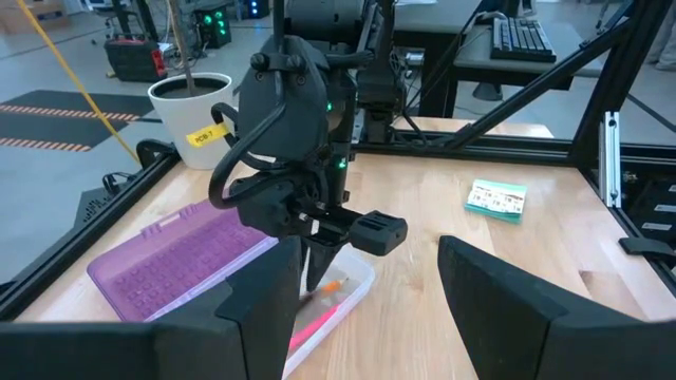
At what distance from the camera does the surface at <377, 212> appear in m? No need to be exact.

0.3 m

At what distance from the camera does the surface at <1, 173> appear in m? No need to be exact.

2.2 m

At what distance from the camera does the surface at <579, 100> appear in m? No need to be exact.

2.8 m

At what distance from the camera does the surface at <22, 175> appear in m? No need to be exact.

2.2 m

At what distance from the camera does the surface at <351, 224> appear in m? No need to be exact.

0.3 m

At what distance from the camera does the surface at <192, 42> appear in m? No need to be exact.

4.3 m

What's the camera's distance to the surface at <296, 264> in m? No need to be exact.

0.1 m

